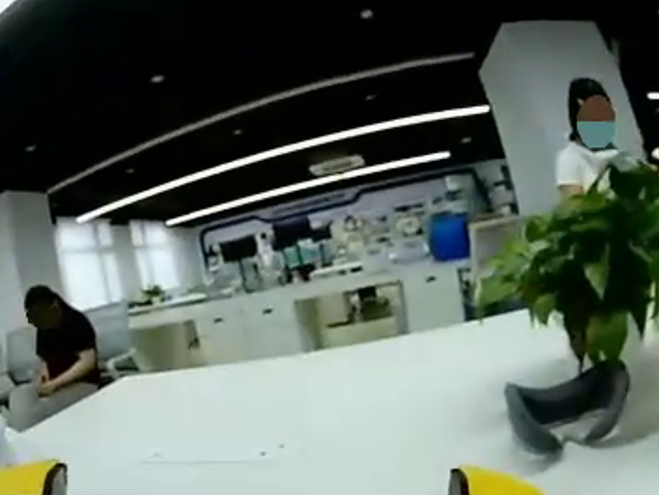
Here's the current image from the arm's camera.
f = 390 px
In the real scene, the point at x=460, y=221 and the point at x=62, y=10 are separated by 2.89 meters, point to point.
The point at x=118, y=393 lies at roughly 1.00 meters from the camera.
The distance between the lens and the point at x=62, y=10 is 1.47 meters.
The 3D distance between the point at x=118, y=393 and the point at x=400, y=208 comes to 3.92 meters.
